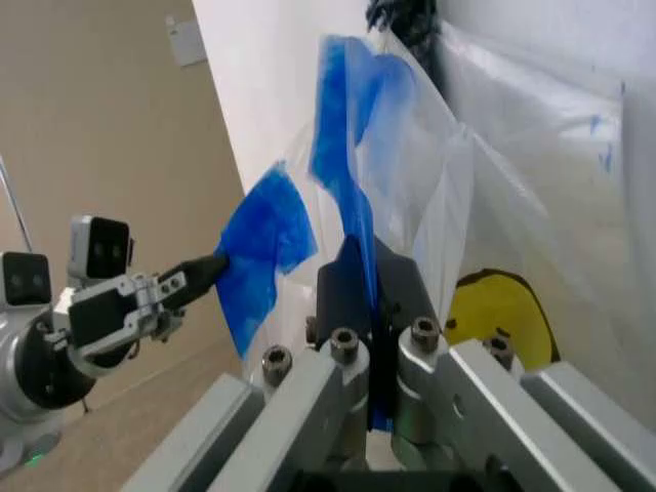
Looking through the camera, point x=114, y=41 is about 2.05 m away.
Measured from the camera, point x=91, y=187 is 2.01 m away.
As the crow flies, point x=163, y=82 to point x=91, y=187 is 0.66 m.
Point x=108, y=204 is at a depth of 2.04 m.
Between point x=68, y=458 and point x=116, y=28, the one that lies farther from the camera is point x=116, y=28.
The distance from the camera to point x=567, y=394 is 0.07 m.
